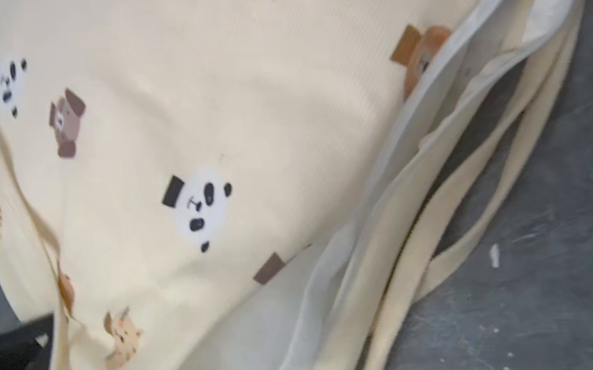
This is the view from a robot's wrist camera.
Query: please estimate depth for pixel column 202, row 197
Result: 6.6 inches.
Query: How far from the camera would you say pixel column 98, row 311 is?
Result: 7.4 inches.
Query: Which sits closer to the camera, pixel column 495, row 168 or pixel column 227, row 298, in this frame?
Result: Pixel column 227, row 298.
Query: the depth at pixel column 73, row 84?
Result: 8.6 inches.
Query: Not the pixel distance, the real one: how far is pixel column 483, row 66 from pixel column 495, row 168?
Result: 1.8 inches.
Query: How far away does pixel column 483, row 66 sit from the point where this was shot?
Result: 6.7 inches.
